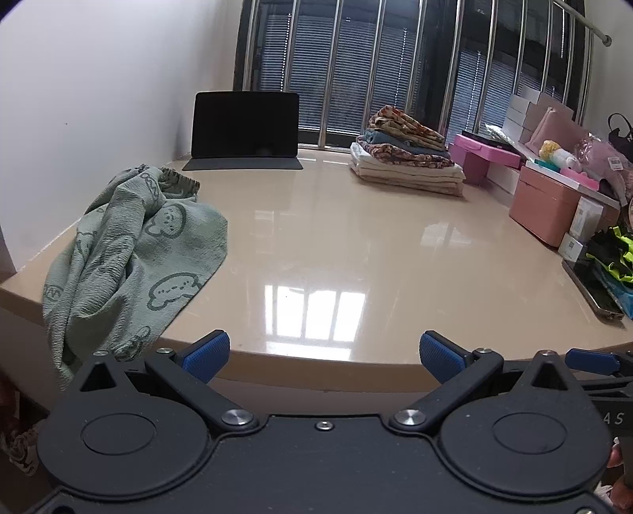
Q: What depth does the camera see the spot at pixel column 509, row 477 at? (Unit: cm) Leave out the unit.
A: 3.5
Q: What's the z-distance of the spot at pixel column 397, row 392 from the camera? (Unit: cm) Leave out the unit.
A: 23.3
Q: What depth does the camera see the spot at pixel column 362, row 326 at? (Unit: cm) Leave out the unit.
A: 25.8
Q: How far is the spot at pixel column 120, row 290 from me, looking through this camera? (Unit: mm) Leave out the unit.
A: 211
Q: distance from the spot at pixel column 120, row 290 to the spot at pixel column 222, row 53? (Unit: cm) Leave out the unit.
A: 95.9
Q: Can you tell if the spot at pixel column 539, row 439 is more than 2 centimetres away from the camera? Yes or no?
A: Yes.
